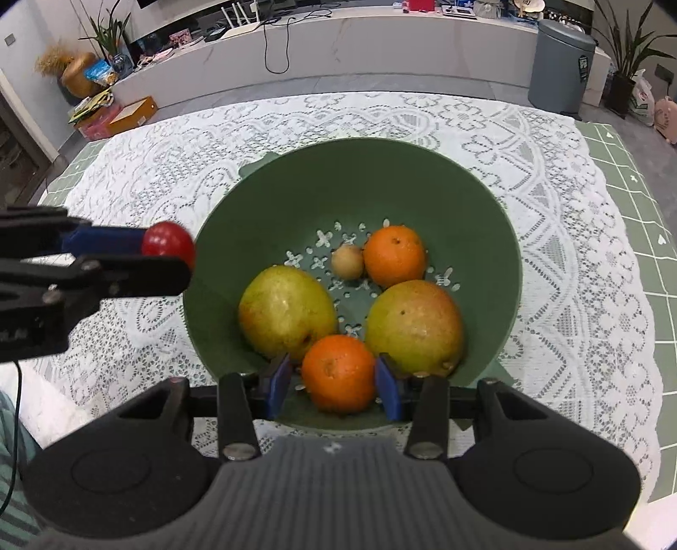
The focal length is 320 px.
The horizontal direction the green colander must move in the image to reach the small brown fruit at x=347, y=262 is left.
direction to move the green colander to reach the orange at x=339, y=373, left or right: left
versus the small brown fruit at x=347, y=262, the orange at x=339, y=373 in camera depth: closer
